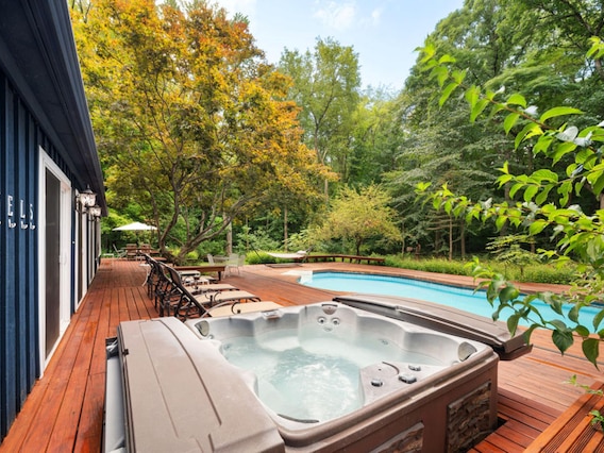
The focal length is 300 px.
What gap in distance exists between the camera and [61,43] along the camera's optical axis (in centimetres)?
158

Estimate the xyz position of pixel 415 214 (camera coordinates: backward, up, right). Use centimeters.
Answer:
(-1406, 57, 519)

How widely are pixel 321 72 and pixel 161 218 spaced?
1142 centimetres

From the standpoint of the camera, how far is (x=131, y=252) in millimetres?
13032

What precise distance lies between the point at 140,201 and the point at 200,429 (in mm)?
10466

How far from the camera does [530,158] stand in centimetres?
1049

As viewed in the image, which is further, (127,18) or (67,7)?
(127,18)

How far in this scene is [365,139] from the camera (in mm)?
19326

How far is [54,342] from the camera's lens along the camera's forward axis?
3121mm

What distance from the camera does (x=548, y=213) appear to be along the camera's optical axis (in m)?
0.95

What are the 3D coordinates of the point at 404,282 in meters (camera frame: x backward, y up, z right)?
(-9.13, -1.68, 3.06)

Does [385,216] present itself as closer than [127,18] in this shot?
No

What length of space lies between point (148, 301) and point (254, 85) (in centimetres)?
509

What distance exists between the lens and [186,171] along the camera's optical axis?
7.75 m

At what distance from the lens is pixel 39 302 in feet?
7.96

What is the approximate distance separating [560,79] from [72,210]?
40.3ft

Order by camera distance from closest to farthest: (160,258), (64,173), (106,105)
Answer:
(64,173)
(106,105)
(160,258)

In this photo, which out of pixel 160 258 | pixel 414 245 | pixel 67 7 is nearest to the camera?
pixel 67 7

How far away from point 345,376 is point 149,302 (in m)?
3.77

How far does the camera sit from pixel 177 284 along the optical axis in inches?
156

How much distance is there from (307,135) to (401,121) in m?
5.37

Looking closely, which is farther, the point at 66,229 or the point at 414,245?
the point at 414,245

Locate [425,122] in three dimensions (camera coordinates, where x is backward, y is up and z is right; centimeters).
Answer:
(-1306, 445, 527)
